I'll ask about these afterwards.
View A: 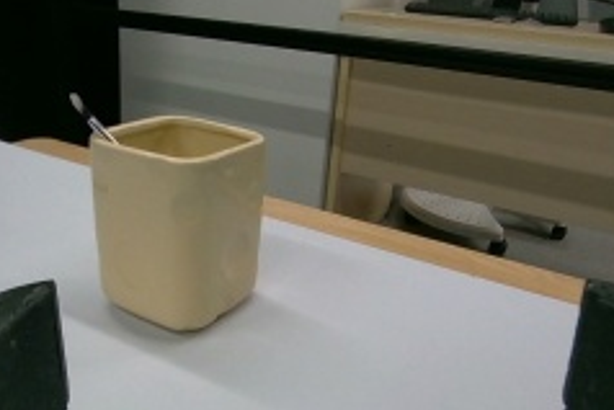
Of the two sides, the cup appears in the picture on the left.
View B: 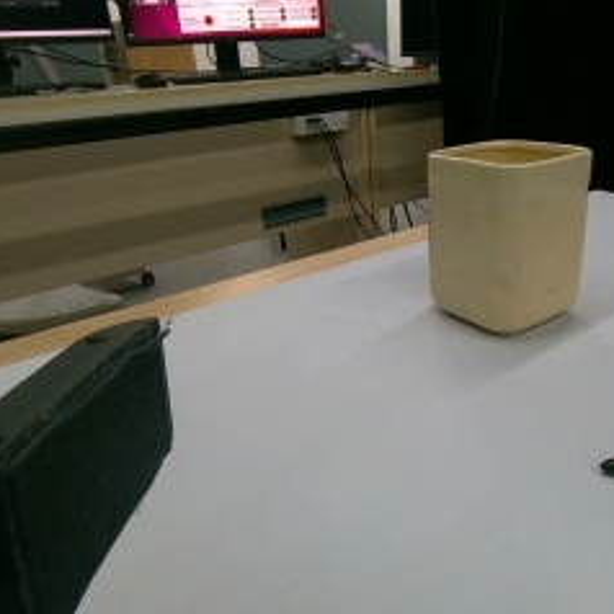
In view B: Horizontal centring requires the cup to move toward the left.
